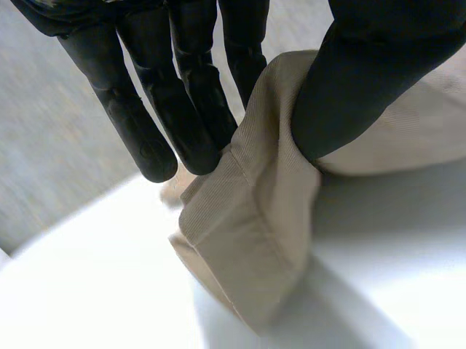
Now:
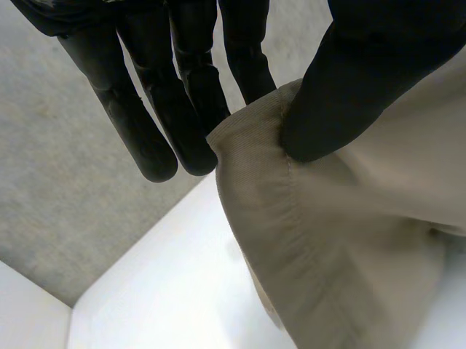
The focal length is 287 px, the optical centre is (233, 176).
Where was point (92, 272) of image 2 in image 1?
[43, 219]
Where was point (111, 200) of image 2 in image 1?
[81, 136]
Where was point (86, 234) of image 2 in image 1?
[42, 172]
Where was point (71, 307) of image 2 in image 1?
[11, 256]
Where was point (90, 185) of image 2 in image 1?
[56, 111]
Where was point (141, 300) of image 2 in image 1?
[79, 266]
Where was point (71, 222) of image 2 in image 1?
[25, 153]
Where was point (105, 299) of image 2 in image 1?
[44, 254]
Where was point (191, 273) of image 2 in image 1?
[147, 244]
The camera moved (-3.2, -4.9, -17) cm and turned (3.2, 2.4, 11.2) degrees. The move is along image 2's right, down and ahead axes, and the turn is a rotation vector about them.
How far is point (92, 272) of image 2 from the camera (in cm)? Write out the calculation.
In image 1: (43, 219)
Lens distortion: small
Corrected for the turn = (43, 219) rotated by (-3.2, -2.4, -11.2) degrees = (37, 276)
Parallax in x = 37 - 92 = -55 px
Pixels from centre = 37 - 233 = -196 px
Depth = (focal length × move right - pixels from centre × move ahead) / parallax = (287 × (-3.2) - (-196) × (-17)) / (-55) = (-918.4 - 3332) / (-55) = -4250.4 / (-55) = 77.3 cm
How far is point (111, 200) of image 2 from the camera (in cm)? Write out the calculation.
In image 1: (81, 136)
Lens distortion: small
Corrected for the turn = (81, 136) rotated by (-3.2, -2.4, -11.2) degrees = (62, 183)
Parallax in x = 62 - 111 = -49 px
Pixels from centre = 62 - 233 = -171 px
Depth = (focal length × move right - pixels from centre × move ahead) / parallax = (287 × (-3.2) - (-171) × (-17)) / (-49) = (-918.4 - 2907) / (-49) = -3825.4 / (-49) = 78.1 cm
